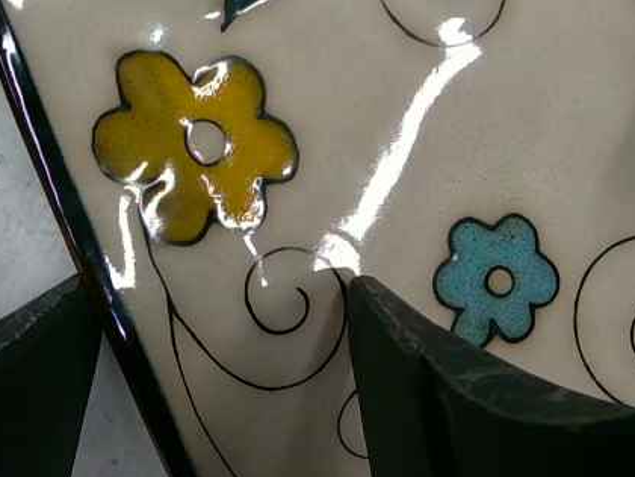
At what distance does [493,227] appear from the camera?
0.534ft

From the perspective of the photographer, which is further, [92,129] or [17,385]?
[92,129]

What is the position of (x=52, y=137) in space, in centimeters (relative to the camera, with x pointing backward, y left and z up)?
(-13.3, 6.3, 2.4)

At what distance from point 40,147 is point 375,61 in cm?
8.6

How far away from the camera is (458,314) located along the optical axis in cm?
16.1

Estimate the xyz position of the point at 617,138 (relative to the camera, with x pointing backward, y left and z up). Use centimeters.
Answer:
(-17.1, -8.1, 2.7)

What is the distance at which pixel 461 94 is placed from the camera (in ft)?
0.52

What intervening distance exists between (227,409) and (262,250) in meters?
0.04

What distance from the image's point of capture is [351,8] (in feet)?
0.50

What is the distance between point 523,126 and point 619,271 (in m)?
0.05

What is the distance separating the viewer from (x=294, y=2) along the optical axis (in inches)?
5.80

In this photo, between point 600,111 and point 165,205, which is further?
point 600,111

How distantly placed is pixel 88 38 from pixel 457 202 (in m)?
0.10

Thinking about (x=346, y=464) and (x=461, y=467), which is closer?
(x=461, y=467)

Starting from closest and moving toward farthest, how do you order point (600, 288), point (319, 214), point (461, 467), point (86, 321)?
1. point (461, 467)
2. point (86, 321)
3. point (319, 214)
4. point (600, 288)

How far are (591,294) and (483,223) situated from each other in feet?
0.12

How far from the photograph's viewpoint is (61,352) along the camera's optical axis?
113 millimetres

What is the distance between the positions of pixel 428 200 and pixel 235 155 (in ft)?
0.17

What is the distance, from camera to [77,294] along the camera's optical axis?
12.5cm

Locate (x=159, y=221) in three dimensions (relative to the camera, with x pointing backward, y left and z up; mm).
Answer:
(-140, 38, 4)

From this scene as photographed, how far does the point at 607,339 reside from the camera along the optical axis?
172mm

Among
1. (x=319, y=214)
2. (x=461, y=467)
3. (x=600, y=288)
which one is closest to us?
(x=461, y=467)

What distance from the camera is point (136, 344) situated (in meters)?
0.14
